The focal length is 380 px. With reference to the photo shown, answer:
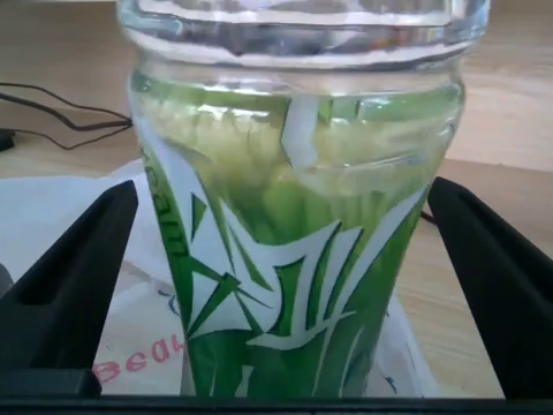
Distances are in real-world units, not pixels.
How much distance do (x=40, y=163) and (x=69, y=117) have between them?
13.8 cm

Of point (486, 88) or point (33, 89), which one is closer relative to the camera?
point (486, 88)

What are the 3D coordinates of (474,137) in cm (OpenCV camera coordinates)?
(19.0, -6.7, 37.0)

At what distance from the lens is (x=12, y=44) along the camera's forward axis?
0.52 metres

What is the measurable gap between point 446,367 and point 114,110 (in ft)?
1.64

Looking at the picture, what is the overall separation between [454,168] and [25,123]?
0.52 metres

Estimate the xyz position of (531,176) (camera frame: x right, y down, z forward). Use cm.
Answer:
(22.8, -2.7, 34.5)

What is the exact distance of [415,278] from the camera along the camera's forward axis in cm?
23.4

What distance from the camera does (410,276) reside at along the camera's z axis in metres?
0.24

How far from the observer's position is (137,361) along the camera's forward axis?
0.575 feet

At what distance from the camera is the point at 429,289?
8.83 inches

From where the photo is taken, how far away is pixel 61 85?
1.728ft

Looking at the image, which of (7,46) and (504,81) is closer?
(504,81)

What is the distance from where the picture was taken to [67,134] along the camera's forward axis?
0.45 m

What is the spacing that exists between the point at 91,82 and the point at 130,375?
0.46 meters

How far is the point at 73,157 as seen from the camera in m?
0.39

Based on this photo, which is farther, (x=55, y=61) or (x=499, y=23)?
(x=55, y=61)
